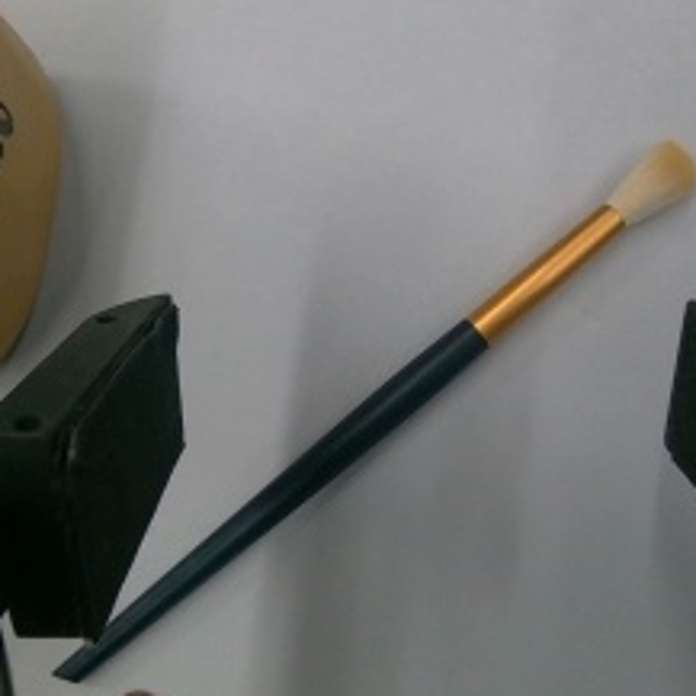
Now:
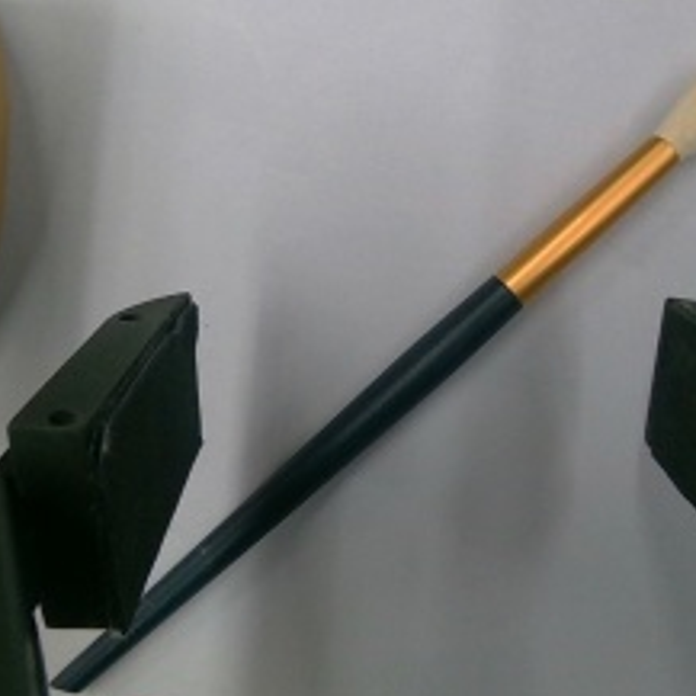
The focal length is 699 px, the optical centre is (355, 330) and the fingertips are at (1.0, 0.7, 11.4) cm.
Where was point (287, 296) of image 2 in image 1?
[289, 331]
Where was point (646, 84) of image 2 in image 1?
[599, 162]
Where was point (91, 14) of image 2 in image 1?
[136, 91]
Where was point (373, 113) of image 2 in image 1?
[367, 179]
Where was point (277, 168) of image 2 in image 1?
[283, 222]
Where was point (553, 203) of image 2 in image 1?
[518, 259]
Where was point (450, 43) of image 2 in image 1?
[433, 123]
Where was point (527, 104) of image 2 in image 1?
[498, 174]
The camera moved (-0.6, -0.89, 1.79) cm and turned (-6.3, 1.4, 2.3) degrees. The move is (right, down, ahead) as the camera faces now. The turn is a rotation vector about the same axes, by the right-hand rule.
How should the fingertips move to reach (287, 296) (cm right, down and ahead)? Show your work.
In image 1: (289, 331)
Lens distortion: small
Without the rotation = (289, 331) rotated by (6.3, -1.4, -2.3) degrees = (270, 257)
Parallax in y = 257 - 296 = -39 px
Pixels from centre = 257 - 330 = -73 px
Depth = (focal length · move down - pixels from centre · move ahead) / parallax = (699 · (-0.89) - (-73) · 1.79) / (-39) = (-622.11 - (-130.67)) / (-39) = -491.44 / (-39) = 12.6 cm
Right of the camera = (x - centre x) · depth / focal length = (287 - 355) · 12.6 / 699 = -1.2 cm
Down from the camera = (y - centre y) · depth / focal length = (296 - 330) · 12.6 / 699 = -0.6 cm
From the fingertips = (right, down, depth) - fingertips = (-1.2, -0.6, 12.6) - (1.0, 0.7, 11.4) = (-2.2, -1.3, 1.2) cm
Would closing now pinch that exact spot? no
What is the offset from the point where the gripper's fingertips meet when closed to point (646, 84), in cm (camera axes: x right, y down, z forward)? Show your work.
In image 1: (599, 162)
Lens distortion: small
Without the rotation = (599, 162) rotated by (6.3, -1.4, -2.3) degrees = (579, 70)
Parallax in x = 579 - 646 = -67 px
Pixels from centre = 579 - 355 = 224 px
Depth = (focal length · move right - pixels from centre · move ahead) / parallax = (699 · (-0.6) - 224 · 1.79) / (-67) = (-419.4 - 400.96) / (-67) = -820.36 / (-67) = 12.2 cm
Right of the camera = (x - centre x) · depth / focal length = (646 - 355) · 12.2 / 699 = 5.1 cm
Down from the camera = (y - centre y) · depth / focal length = (84 - 330) · 12.2 / 699 = -4.3 cm
From the fingertips = (right, down, depth) - fingertips = (5.1, -4.3, 12.2) - (1.0, 0.7, 11.4) = (4.1, -5.0, 0.8) cm
Would closing now pinch that exact spot? no
